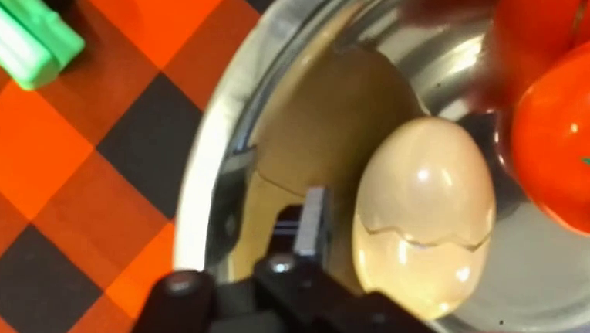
What is the distance between the camera and the surface at (35, 154)?
The surface at (35, 154) sits about 9.1 inches away.
How far is the egg @ (424, 207) from the tomato @ (588, 130)?
Approximately 1.9 inches.
What is the depth value of the tomato @ (588, 130)?
About 5.6 inches from the camera.
Tell me how far it is between the surface at (497, 293) and the surface at (38, 255).
Around 7.0 inches, point to point.
